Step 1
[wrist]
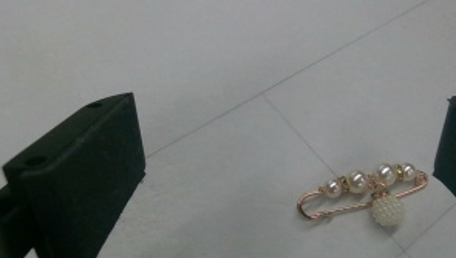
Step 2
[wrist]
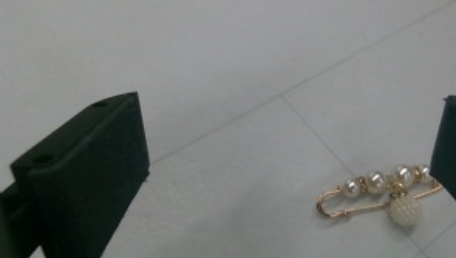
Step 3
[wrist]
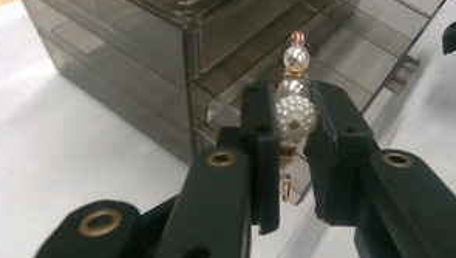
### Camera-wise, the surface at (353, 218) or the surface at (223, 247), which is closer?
the surface at (223, 247)

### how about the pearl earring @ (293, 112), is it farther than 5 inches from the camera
nope

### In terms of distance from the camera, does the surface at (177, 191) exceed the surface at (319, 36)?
nope

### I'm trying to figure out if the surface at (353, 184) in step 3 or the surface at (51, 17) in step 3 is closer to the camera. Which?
the surface at (353, 184) in step 3

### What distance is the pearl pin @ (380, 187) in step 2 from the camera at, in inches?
5.2 inches

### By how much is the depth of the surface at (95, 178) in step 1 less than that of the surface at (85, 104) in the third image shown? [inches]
6.5 inches

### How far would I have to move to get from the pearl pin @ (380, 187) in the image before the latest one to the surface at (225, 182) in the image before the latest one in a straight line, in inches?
2.6 inches

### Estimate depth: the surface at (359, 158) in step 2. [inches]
5.7 inches

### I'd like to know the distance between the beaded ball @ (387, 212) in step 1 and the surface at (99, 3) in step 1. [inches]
7.6 inches

